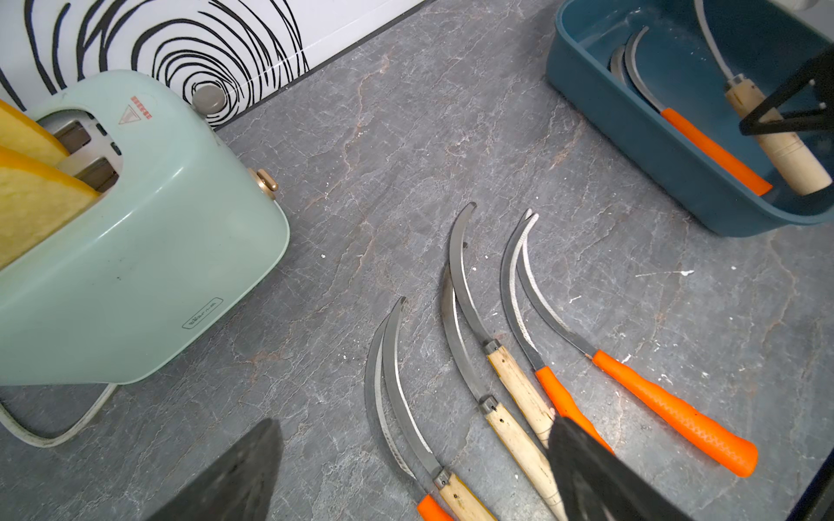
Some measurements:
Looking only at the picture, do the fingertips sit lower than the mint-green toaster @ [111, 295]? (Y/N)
Y

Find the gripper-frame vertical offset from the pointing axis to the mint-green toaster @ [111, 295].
down 2.2 centimetres

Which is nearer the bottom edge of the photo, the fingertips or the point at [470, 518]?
the point at [470, 518]

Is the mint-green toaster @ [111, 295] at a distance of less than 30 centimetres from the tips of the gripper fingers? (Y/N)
Y

